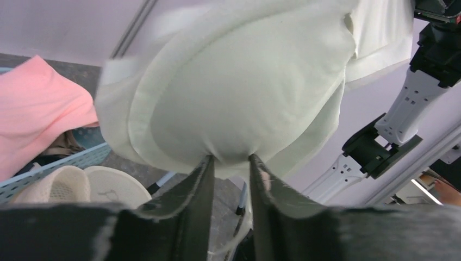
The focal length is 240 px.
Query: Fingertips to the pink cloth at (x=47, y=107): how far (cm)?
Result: 38.4 centimetres
